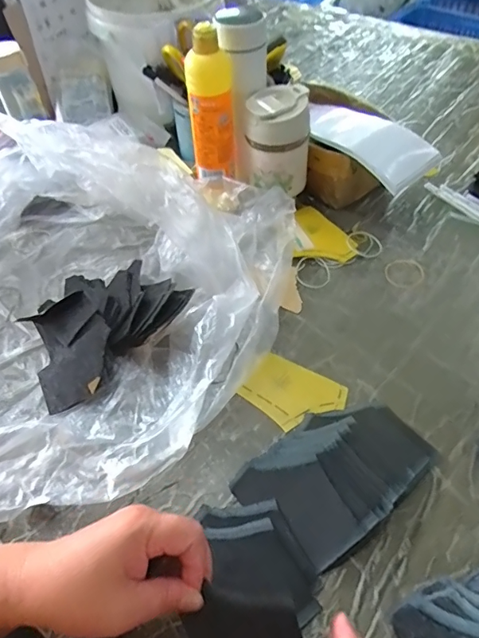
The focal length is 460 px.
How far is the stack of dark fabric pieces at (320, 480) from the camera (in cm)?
41.3
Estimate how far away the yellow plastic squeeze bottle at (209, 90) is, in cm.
56.3
